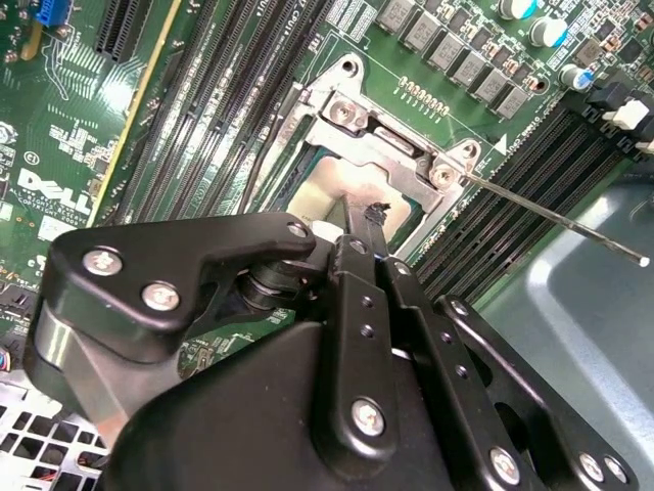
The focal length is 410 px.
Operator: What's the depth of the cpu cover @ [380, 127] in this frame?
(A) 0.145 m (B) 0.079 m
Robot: A
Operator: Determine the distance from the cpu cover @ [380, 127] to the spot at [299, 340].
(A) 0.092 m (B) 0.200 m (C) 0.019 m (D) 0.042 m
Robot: A
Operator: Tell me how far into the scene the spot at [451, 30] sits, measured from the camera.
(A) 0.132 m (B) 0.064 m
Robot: A
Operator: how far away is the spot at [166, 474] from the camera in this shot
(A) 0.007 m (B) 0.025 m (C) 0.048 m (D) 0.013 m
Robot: C
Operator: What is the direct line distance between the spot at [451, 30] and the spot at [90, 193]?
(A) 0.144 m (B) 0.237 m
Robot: A
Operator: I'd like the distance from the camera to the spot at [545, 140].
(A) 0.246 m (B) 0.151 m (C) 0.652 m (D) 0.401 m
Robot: B
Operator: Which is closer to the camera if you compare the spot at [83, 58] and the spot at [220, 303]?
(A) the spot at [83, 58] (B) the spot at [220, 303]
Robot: B
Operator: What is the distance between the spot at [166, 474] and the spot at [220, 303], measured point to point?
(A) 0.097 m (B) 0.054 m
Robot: B
